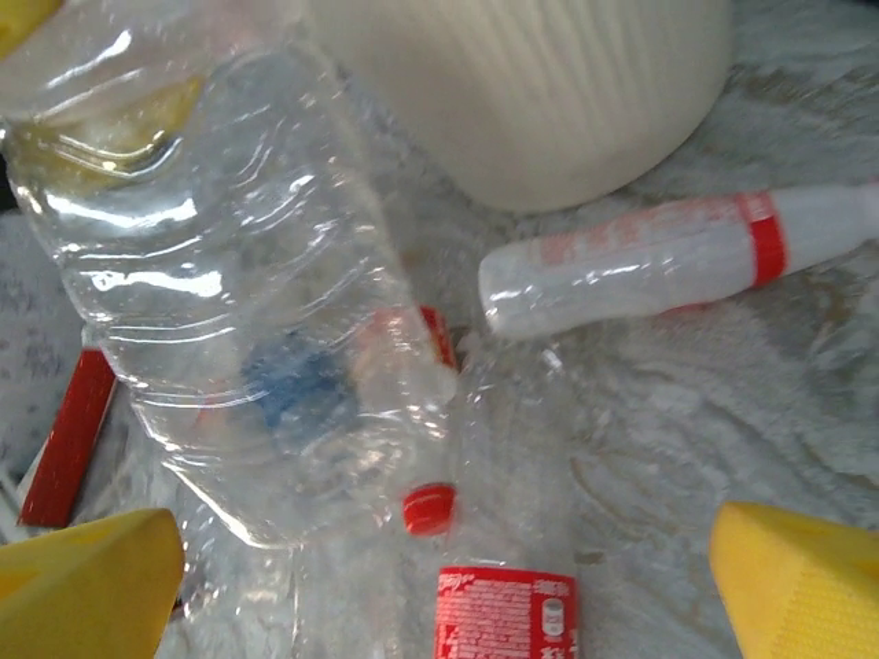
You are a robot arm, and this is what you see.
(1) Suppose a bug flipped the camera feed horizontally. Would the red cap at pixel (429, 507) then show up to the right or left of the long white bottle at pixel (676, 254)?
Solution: Right.
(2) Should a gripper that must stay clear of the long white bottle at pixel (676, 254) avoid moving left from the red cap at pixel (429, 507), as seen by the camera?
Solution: No.
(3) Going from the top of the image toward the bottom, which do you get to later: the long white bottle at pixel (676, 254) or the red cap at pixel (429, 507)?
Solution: The red cap.
